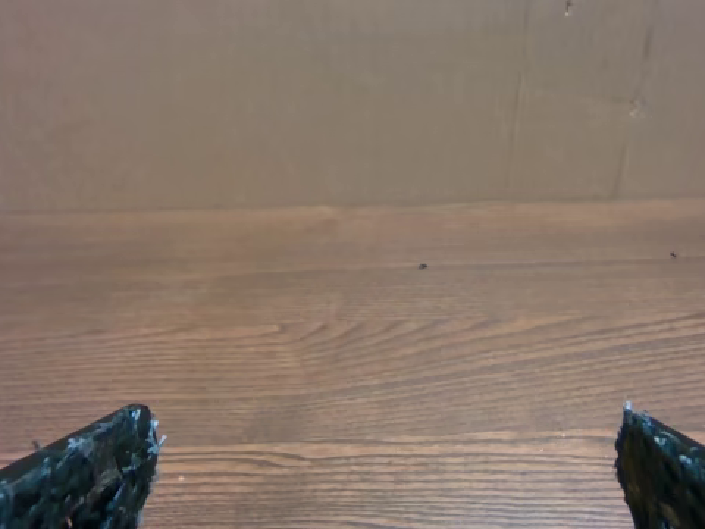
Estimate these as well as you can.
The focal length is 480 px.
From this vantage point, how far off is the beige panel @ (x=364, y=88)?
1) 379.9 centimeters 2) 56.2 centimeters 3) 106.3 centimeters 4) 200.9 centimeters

2) 56.2 centimeters

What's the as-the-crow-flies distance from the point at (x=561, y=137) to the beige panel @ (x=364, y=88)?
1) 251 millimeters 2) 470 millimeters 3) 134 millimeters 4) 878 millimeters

1) 251 millimeters

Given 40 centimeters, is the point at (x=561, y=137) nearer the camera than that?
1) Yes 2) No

2) No

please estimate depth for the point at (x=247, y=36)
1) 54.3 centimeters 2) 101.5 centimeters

1) 54.3 centimeters

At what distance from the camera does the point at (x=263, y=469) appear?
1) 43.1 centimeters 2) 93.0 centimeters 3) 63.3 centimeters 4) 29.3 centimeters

4) 29.3 centimeters

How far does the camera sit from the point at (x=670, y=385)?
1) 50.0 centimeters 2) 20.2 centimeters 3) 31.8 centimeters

3) 31.8 centimeters

